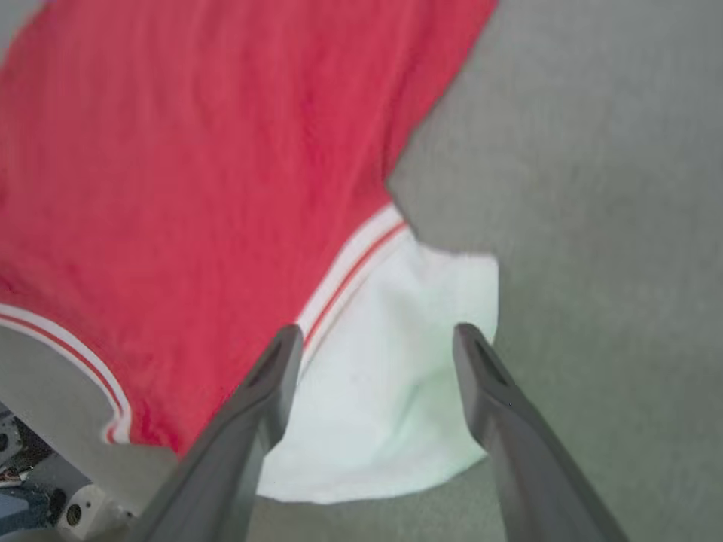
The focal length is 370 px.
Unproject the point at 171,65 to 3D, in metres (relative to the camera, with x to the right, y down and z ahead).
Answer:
(-0.139, -0.150, 0.269)

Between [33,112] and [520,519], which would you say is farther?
[33,112]

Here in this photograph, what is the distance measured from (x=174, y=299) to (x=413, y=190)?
168 millimetres

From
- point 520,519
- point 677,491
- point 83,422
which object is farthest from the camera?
point 83,422

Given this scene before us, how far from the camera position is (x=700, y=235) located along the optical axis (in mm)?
199

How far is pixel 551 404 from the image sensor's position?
0.194 m

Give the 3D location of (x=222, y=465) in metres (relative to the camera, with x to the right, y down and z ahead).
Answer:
(-0.025, 0.035, 0.066)

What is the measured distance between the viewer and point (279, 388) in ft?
0.283

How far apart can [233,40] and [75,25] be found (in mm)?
156

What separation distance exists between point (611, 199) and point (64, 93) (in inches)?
15.77

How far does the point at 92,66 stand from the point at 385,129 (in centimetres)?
24.6

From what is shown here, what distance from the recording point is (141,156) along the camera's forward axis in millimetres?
263

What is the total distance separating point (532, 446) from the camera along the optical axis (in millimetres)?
68

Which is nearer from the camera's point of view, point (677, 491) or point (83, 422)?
point (677, 491)

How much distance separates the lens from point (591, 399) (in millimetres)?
191

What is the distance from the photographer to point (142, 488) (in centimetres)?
22.8

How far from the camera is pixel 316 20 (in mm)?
251

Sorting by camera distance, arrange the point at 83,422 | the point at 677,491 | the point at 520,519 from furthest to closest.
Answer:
the point at 83,422
the point at 677,491
the point at 520,519

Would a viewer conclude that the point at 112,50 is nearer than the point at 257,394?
No

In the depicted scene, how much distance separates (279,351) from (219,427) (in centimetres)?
2.6

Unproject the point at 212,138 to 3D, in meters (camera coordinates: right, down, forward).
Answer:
(-0.102, -0.090, 0.253)

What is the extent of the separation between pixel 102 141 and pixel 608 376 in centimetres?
36.5

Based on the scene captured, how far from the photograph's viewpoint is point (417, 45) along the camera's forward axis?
0.767 feet
